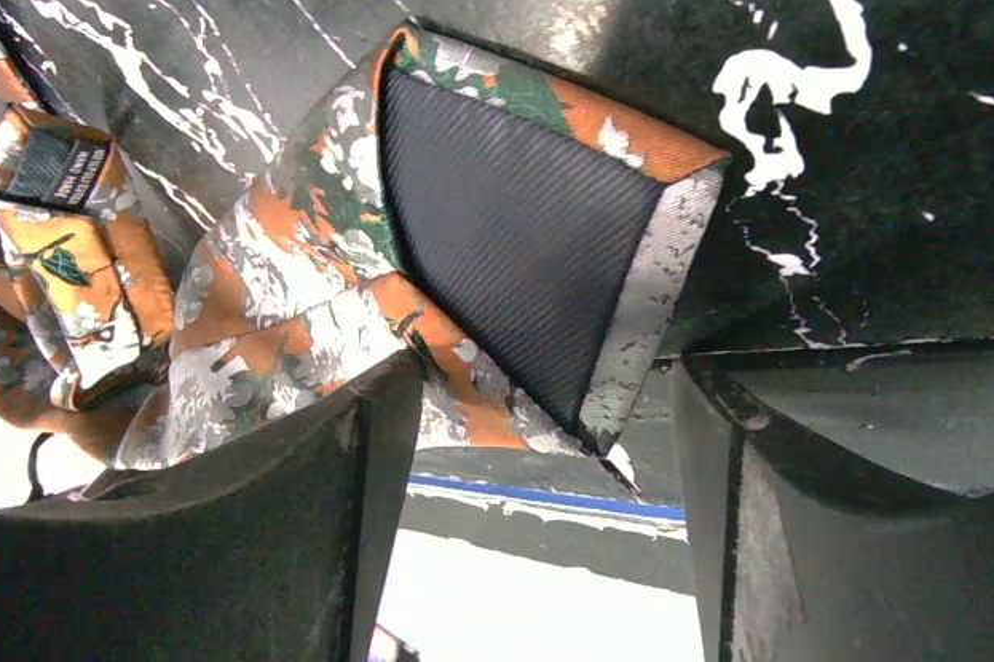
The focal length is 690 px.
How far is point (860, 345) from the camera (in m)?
0.118
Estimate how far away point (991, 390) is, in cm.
11.2
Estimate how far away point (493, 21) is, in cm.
10.2
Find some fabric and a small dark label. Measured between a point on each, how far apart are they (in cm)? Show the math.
Fabric: at (106, 358), depth ~ 22.3 cm
Small dark label: at (77, 179), depth ~ 18.1 cm
Difference across the image ~ 5.6 cm
Depth difference = 22.3 - 18.1 = 4.2 cm
Total distance = sqrt(difference across the image**2 + depth difference**2) = sqrt(5.6**2 + 4.2**2) = 7.0 cm
